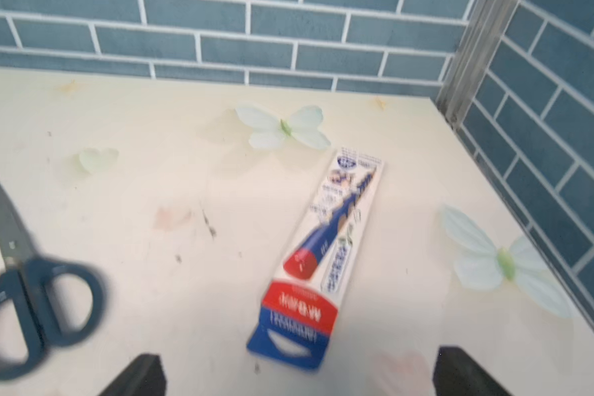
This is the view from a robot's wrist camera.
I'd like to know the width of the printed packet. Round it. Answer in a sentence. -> It's about 5 cm across.
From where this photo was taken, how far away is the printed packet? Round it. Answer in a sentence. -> It's 23 cm away.
